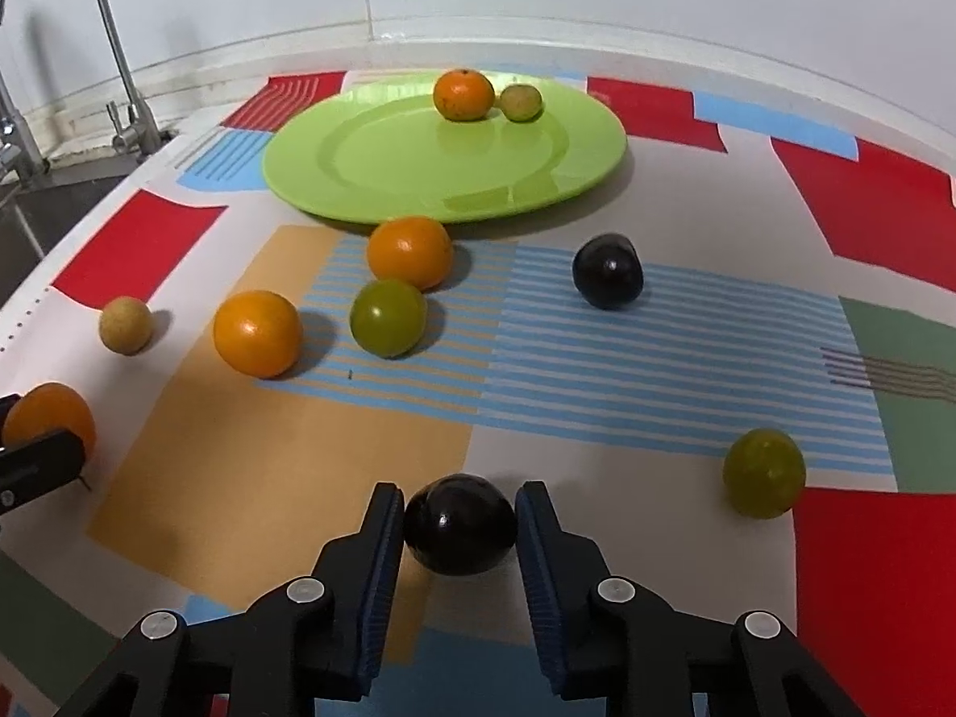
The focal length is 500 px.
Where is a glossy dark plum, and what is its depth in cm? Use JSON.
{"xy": [460, 523], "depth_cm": 10.5}
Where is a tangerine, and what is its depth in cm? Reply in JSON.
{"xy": [464, 93], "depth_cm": 28.6}
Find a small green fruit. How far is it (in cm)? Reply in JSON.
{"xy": [522, 101], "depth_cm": 28.7}
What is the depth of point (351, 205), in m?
0.224
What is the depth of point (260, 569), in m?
0.131
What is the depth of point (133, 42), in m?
0.379
